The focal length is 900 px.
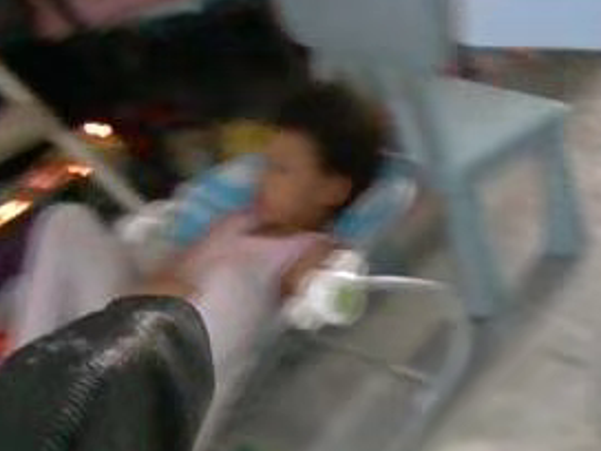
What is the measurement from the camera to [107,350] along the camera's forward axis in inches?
3.20

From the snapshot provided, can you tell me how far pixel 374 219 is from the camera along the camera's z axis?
47.92 inches

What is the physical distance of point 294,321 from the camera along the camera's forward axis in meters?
1.091

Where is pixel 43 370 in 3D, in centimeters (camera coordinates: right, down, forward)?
(-2.1, 1.2, 7.8)

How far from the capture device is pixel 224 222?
4.329 feet

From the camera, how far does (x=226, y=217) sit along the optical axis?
133.2 cm

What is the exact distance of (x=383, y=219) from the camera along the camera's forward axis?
1218mm

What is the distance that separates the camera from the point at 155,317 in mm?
93

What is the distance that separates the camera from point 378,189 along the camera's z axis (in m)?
1.268

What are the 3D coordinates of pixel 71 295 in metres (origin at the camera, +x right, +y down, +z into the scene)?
(-0.289, 0.092, 1.196)

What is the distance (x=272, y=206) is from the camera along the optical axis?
49.62 inches
